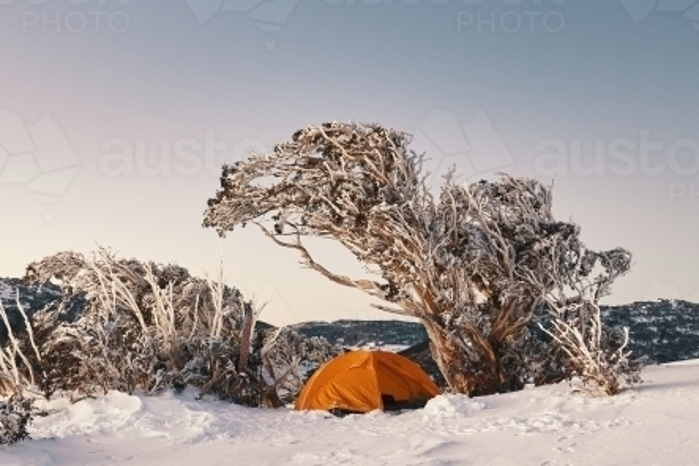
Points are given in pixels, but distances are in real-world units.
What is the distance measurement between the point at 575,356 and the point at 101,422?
5.34m

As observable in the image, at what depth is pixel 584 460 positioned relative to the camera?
14.5 ft

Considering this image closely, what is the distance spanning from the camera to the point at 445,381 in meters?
12.4

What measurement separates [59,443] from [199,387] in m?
4.04

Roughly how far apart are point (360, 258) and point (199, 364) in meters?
3.48

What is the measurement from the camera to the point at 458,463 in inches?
185

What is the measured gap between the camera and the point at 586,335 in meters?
9.00

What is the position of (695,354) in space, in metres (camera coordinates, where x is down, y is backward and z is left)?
(5.41, -31.56, -15.22)

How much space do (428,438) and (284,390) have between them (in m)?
6.58

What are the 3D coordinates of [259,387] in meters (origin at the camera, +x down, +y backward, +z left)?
(2.51, -11.53, 1.45)

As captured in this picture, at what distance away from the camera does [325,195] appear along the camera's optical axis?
12.7 m

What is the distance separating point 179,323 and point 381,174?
4.11 m

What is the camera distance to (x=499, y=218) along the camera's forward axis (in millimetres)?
12361

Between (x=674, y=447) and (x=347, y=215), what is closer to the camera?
(x=674, y=447)

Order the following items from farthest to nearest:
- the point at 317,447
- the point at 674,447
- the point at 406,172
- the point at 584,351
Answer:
the point at 406,172
the point at 584,351
the point at 317,447
the point at 674,447

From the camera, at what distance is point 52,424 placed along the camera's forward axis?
7766mm

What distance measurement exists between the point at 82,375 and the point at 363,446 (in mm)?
5589

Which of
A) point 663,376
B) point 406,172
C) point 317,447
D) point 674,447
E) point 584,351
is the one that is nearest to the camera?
point 674,447

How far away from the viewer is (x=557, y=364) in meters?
12.5

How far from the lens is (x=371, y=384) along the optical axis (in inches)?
390

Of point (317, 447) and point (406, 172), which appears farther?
point (406, 172)

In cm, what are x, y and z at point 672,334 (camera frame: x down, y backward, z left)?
(498, -3485, -1572)

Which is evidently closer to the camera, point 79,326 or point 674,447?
point 674,447
